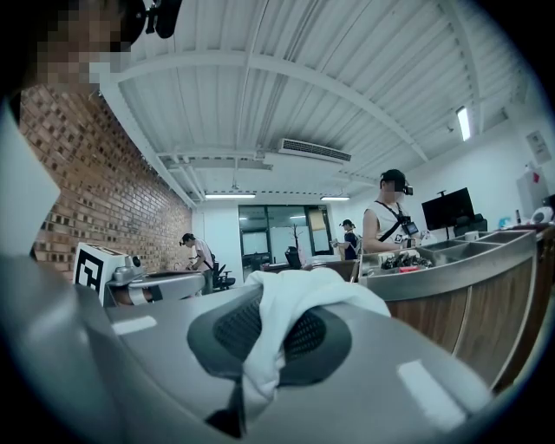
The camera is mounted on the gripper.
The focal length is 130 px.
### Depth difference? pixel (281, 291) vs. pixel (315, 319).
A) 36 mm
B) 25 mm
B

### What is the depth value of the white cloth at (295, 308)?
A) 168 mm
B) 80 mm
B

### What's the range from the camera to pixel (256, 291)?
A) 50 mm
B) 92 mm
B

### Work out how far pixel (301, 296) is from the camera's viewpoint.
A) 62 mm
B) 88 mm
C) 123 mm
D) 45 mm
B

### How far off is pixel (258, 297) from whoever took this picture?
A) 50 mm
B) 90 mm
B

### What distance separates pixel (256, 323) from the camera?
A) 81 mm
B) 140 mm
A

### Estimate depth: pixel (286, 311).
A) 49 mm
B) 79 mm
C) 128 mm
B

